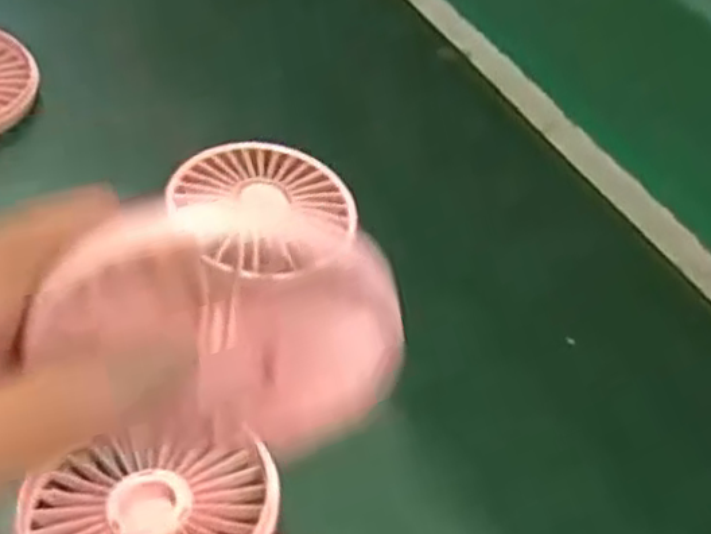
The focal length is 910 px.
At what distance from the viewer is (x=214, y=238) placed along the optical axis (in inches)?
7.52

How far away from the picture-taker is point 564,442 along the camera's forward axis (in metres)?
0.37

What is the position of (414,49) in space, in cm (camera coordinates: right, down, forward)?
(3.4, -12.9, 54.5)

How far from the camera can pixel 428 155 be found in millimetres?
474

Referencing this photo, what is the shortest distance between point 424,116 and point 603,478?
21.5cm

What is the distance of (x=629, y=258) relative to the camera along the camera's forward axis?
0.44m

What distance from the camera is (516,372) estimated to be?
15.03 inches

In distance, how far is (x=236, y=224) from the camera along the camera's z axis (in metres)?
0.19

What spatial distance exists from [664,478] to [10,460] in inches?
10.38

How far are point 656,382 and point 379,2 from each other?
31.3cm

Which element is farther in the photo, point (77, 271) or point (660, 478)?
point (660, 478)

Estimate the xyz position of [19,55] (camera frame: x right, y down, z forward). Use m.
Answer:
(-0.174, -0.109, 0.459)

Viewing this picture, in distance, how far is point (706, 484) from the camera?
1.221 ft

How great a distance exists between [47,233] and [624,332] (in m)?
0.29

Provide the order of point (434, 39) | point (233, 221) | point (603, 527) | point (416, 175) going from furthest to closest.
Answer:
point (434, 39), point (416, 175), point (603, 527), point (233, 221)

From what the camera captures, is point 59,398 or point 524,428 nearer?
point 59,398

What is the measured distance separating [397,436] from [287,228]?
0.566 ft

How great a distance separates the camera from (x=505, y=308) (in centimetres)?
40.3

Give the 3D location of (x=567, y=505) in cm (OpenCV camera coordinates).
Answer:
(7.9, 9.0, 35.4)

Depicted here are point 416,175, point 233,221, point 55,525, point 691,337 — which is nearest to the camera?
point 233,221

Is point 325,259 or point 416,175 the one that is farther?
point 416,175

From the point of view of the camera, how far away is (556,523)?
34.9cm

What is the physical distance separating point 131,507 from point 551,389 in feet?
0.57
